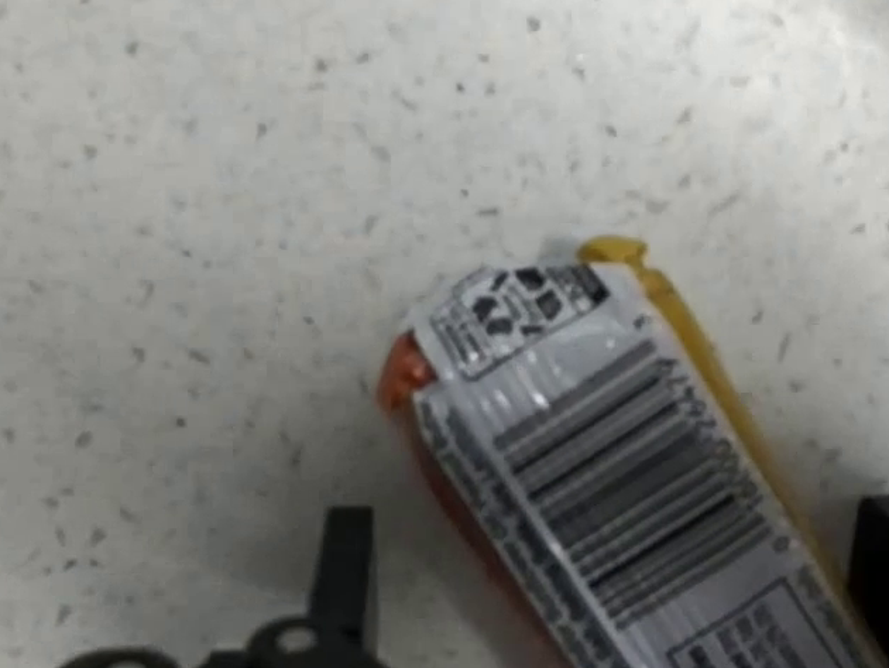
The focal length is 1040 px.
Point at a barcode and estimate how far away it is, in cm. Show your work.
Position in the image: (642, 493)
Endpoints: (575, 388), (702, 580)
Size in pixels = sqrt((702 - 575)^2 + (580 - 388)^2) = 230 px
Physical size: about 3.4 cm
Depth = focal length * physical size / size in pixels = 1040 * 3.4 / 230 = 15.4 cm
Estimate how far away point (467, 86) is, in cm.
15.1
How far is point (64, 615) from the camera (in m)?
0.17
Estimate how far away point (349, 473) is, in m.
0.17
